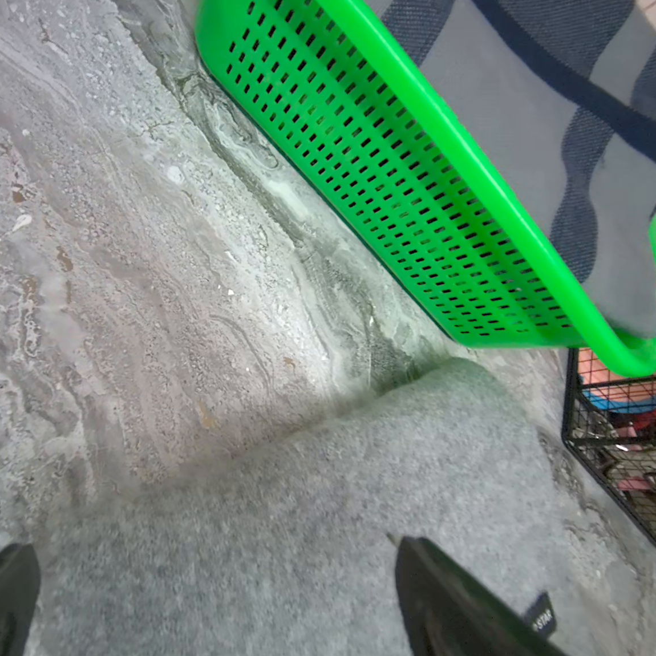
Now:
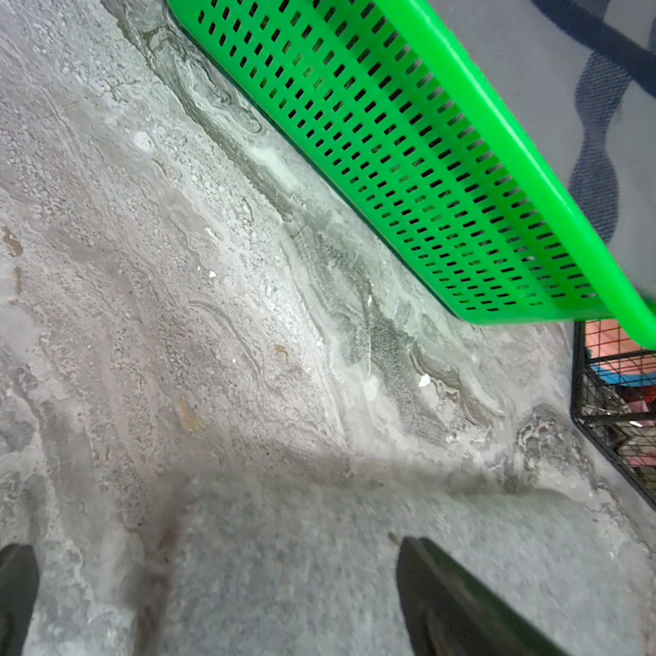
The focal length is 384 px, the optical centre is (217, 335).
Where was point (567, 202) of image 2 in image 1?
[543, 243]
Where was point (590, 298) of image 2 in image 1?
[569, 327]
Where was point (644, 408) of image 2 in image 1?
[632, 433]
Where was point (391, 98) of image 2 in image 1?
[393, 146]
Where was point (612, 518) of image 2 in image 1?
[601, 538]
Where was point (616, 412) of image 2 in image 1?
[604, 436]
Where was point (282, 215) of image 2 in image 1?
[294, 242]
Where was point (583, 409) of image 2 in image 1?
[573, 432]
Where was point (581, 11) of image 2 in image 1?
[569, 70]
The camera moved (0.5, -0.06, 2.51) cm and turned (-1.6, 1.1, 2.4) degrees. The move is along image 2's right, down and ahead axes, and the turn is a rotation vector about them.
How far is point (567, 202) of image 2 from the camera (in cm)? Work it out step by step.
In image 1: (543, 243)
Lens distortion: small, but non-square pixels can throw off triangulation
Estimated depth ≈ 15.9 cm
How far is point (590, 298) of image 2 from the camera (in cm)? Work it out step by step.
In image 1: (569, 327)
Lens distortion: small
Corrected for the turn = (569, 327) rotated by (1.6, -1.1, -2.4) degrees = (555, 302)
Shift in x = 555 − 590 = -35 px
Pixels from centre = 555 − 217 = 338 px
Depth = (focal length × move right − pixels from centre × move ahead) / shift = (384 × 0.5 − 338 × 2.51) / (-35) = (192 − 848.38) / (-35) = -656.38 / (-35) = 18.8 cm
